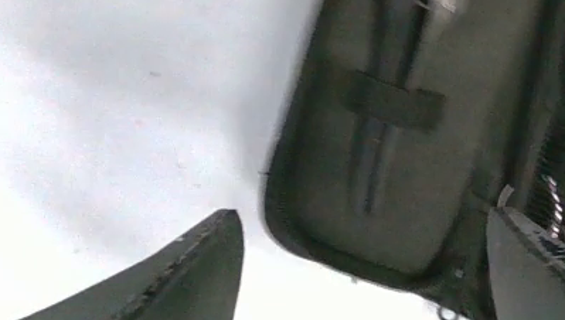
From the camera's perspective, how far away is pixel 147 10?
14.83 inches

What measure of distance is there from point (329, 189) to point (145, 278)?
0.577 ft

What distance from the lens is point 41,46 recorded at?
44.1cm

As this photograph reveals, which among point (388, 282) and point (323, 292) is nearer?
point (388, 282)

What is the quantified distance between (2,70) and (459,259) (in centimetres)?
36.5

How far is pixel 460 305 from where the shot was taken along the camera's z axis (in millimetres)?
270

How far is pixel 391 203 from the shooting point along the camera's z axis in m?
0.268

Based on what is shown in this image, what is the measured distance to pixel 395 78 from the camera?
24.6 cm

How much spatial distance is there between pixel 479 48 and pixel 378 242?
97 mm

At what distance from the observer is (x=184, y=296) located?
4.21 inches

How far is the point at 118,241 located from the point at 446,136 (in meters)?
0.245

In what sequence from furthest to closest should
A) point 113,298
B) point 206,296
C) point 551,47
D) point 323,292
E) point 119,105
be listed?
point 119,105, point 323,292, point 551,47, point 206,296, point 113,298

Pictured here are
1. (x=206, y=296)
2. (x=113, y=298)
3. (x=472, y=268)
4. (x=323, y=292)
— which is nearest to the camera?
(x=113, y=298)

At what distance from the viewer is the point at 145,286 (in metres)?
0.098

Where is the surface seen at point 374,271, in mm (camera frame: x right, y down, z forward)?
(43, 50, 276)

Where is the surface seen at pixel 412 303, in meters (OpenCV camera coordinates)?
(0.064, 0.070, 0.292)

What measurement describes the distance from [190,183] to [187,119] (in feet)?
0.123

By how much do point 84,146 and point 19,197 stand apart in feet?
0.288

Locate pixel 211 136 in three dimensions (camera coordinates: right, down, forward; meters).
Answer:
(-0.039, -0.014, 0.357)

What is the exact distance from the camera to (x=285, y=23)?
0.318 meters

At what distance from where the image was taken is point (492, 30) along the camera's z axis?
24.0cm

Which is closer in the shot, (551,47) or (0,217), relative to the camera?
(551,47)

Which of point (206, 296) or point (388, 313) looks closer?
point (206, 296)
